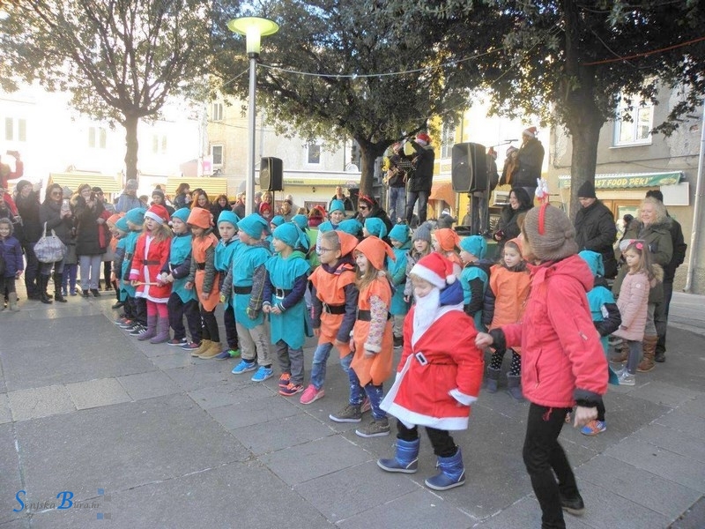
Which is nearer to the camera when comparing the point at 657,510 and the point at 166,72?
the point at 657,510

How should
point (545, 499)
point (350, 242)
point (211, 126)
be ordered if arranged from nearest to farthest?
point (545, 499)
point (350, 242)
point (211, 126)

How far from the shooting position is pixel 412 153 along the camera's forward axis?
418 inches

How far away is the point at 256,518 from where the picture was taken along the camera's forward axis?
119 inches

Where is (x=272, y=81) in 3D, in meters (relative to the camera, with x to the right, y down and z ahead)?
(-1.98, -4.54, 13.09)

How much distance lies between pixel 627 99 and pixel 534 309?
9.45m

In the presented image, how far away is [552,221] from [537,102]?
31.5 feet

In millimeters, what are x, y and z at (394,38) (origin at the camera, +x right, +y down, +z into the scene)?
(730, -3943, 9195)

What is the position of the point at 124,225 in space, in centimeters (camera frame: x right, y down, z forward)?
(-332, -57, 768)

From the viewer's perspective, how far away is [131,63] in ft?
40.4

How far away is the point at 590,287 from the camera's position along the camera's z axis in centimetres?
277

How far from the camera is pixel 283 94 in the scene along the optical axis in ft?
43.7

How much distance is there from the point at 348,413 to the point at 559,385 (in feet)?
7.10

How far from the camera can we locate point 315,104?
12.6 m

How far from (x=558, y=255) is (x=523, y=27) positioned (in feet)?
21.0

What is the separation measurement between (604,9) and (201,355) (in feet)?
23.4

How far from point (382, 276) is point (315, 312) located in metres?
0.90

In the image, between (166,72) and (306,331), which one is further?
(166,72)

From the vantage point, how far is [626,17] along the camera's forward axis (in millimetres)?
6629

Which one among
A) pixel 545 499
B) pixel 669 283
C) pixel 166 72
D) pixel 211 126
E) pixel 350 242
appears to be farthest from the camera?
pixel 211 126

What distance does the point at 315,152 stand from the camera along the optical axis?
37344 mm

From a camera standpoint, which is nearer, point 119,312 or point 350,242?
point 350,242

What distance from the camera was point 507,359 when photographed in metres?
6.38
